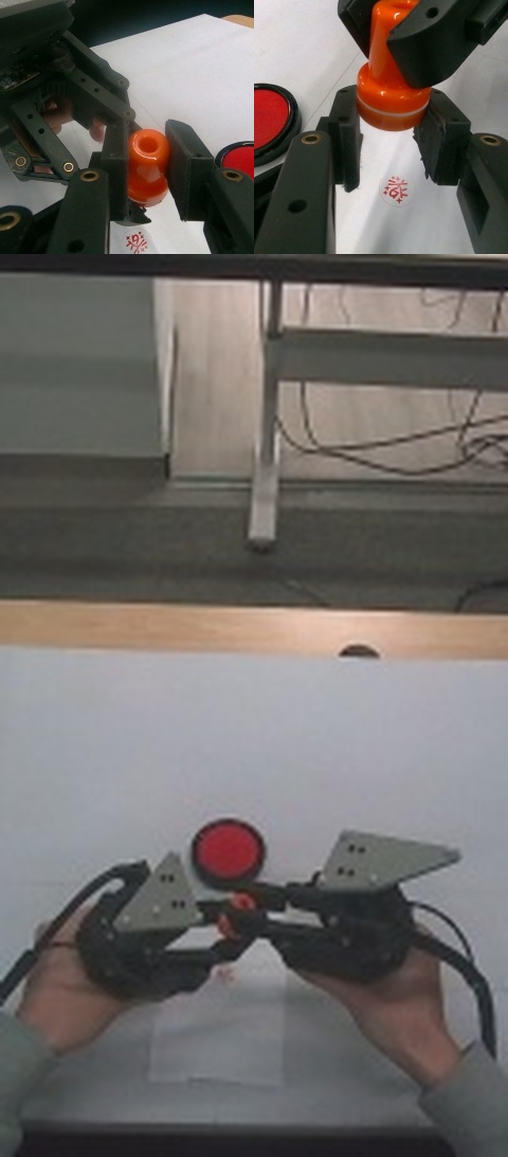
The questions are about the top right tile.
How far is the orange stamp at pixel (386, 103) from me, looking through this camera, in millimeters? 83 mm
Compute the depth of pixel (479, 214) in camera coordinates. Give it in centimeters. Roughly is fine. 7 cm
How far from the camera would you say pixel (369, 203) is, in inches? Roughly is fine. 6 in
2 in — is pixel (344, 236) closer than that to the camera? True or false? false
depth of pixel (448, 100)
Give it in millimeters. 94 mm
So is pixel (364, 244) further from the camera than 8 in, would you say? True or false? false
